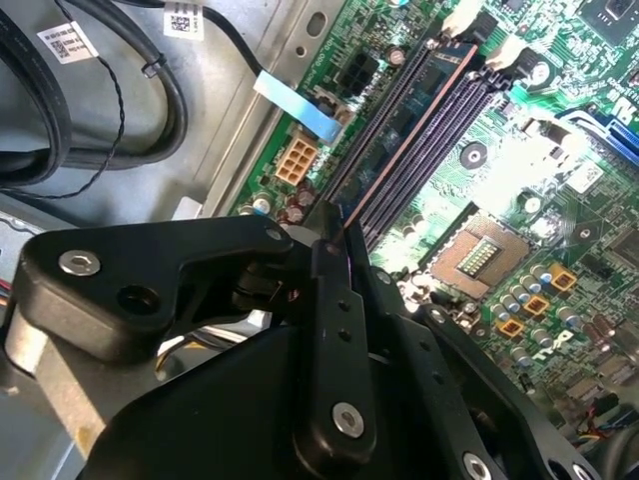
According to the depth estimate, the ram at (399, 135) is 0.16 meters from the camera.
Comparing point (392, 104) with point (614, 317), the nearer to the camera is point (392, 104).
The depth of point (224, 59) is 0.16 meters.
